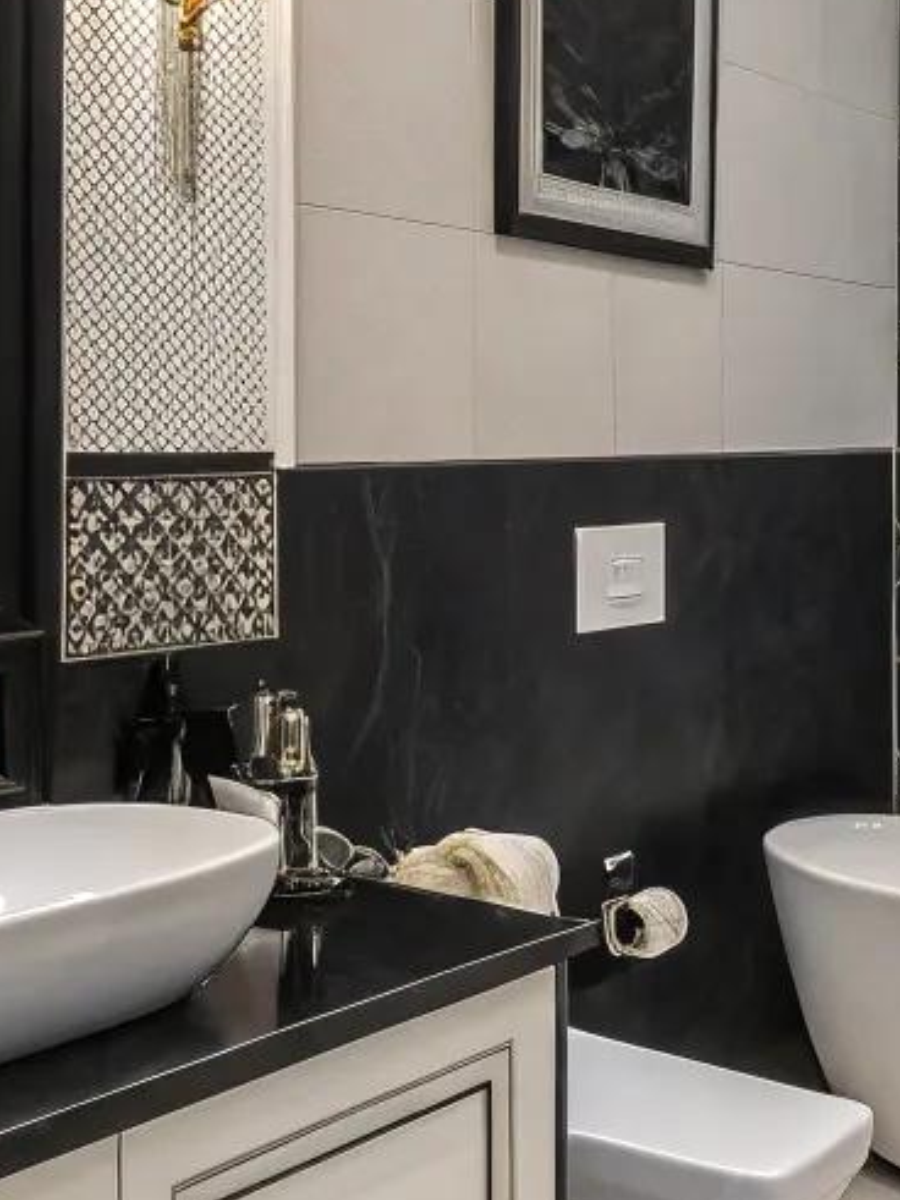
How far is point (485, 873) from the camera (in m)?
2.28
